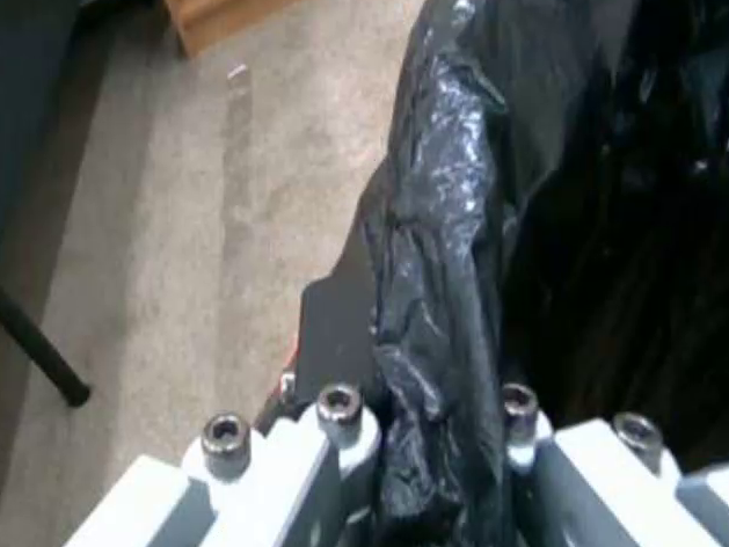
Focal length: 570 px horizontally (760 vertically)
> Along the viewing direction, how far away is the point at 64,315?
32.1 inches
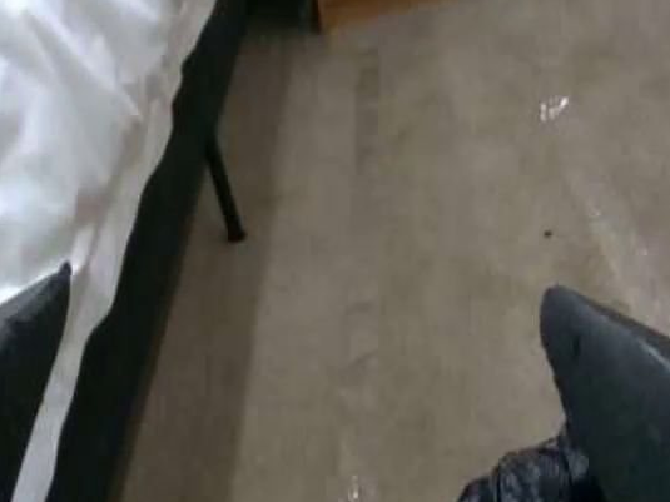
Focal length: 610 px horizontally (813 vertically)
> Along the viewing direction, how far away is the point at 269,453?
28.7 inches
